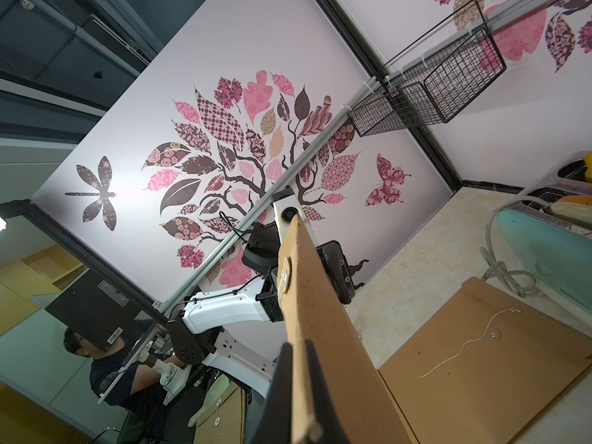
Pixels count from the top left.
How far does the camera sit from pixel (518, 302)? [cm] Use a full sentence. Along the camera's viewing axis, pixel (518, 302) is 50.0 cm out.
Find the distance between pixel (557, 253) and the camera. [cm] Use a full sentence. The camera is separated from pixel (557, 253) by 36.1 cm.
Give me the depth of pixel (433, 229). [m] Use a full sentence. The range from the camera to pixel (433, 229) is 0.818 m.
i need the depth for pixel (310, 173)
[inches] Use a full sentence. The camera sees pixel (310, 173) at a depth of 33.3 in.
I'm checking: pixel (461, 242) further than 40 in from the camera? No.
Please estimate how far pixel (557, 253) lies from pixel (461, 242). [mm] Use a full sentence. Pixel (557, 253) and pixel (461, 242) are 353 mm apart.
